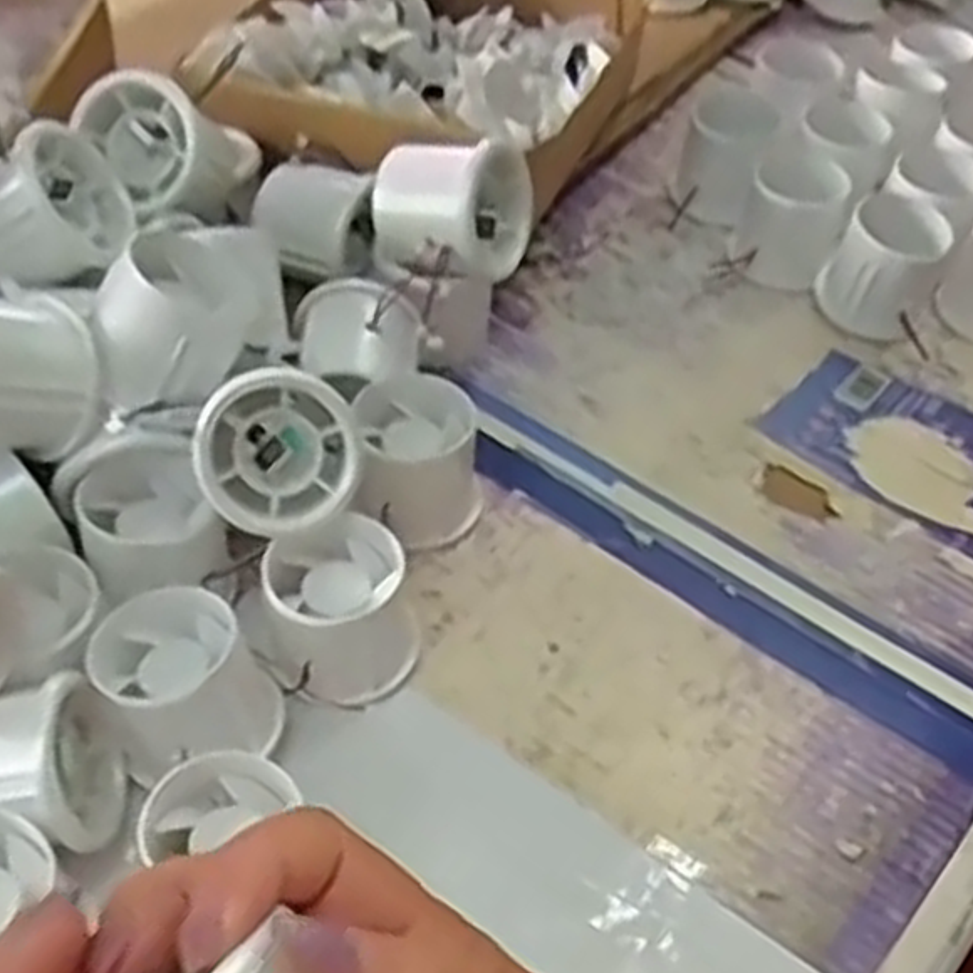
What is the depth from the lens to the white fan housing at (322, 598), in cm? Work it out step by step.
Opposite edges: (345, 511), (345, 708)
True size across the view ≈ 7.3 cm
Size in the image = 708 − 511 = 197 px
Focal length ≈ 1240 px
Depth = focal length × true size / size in the image = 1240 × 7.3 / 197 = 45.9 cm
